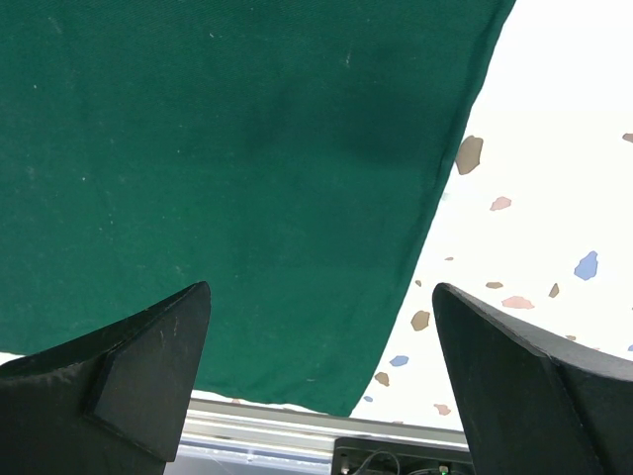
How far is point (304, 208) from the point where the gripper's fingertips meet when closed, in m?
0.074

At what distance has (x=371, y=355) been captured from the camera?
0.919ft

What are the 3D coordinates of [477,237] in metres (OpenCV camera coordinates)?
(0.086, -0.003, 0.219)

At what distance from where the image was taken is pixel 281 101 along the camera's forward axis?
0.589ft

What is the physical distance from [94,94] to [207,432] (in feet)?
1.073

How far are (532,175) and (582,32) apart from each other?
2.52 inches

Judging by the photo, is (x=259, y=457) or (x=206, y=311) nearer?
(x=206, y=311)

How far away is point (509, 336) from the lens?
0.090 m

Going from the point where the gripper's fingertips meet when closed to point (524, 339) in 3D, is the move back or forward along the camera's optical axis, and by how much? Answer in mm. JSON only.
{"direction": "back", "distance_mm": 60}

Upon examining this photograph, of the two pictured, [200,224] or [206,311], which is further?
[200,224]

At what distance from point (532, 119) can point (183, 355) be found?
0.177 meters

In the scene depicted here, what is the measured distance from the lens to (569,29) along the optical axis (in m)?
0.155

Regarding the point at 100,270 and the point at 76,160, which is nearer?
the point at 76,160

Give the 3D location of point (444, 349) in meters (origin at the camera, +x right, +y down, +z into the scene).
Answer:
(0.043, 0.038, 0.137)

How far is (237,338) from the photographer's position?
286mm

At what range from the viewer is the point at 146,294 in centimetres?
26.7

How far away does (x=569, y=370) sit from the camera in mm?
67

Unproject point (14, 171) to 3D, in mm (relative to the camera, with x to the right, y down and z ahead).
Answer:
(-172, -40, 213)

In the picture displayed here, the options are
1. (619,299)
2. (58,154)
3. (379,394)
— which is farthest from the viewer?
(379,394)

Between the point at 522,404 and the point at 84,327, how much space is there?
312mm

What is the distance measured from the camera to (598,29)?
0.505 ft

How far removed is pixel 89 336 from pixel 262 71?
0.428ft

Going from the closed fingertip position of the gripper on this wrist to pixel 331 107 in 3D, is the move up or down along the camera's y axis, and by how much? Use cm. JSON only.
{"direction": "up", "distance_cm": 8.1}

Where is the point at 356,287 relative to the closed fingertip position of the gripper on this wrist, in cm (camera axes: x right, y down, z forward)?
(2.1, 1.0, 9.5)

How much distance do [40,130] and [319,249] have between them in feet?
0.521

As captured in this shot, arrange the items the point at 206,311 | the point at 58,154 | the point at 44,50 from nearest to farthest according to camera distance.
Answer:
the point at 206,311 → the point at 44,50 → the point at 58,154

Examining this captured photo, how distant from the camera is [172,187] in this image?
8.28 inches
